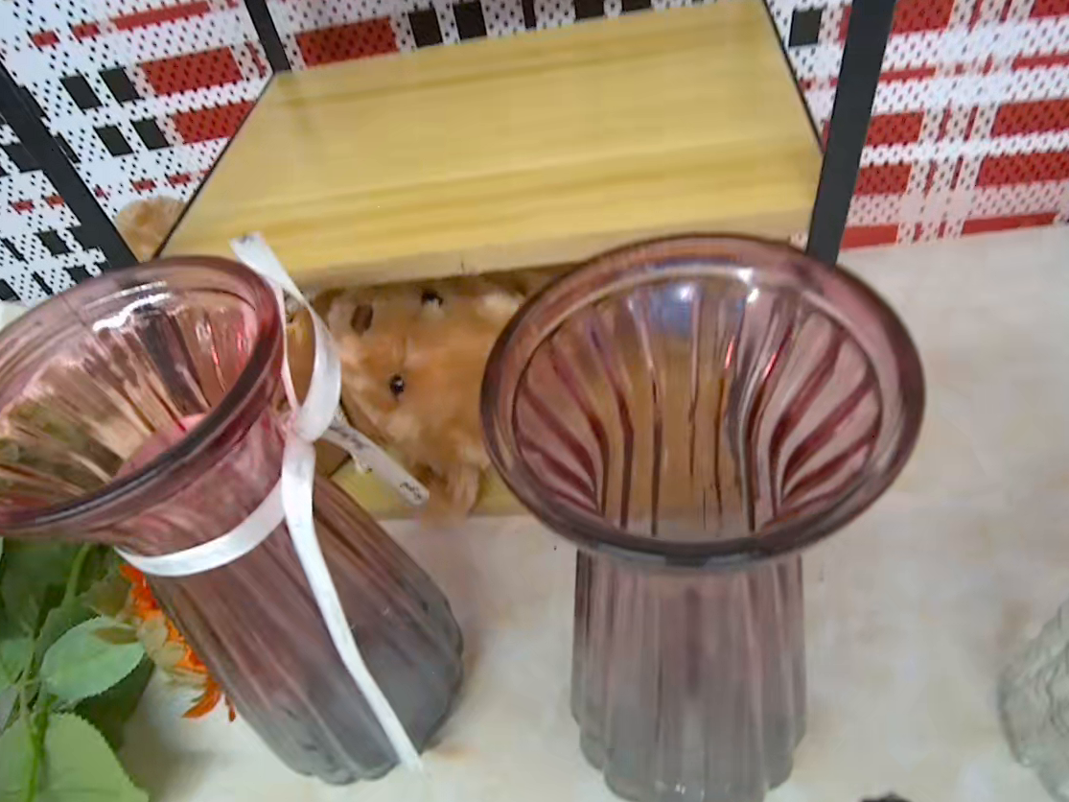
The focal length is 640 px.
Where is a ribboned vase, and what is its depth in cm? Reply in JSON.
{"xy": [218, 521], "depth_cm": 18.5}
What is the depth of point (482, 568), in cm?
37.9
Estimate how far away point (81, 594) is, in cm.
34.5
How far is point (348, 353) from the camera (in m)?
0.338
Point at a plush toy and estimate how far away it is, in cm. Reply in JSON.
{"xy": [419, 371], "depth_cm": 33.5}
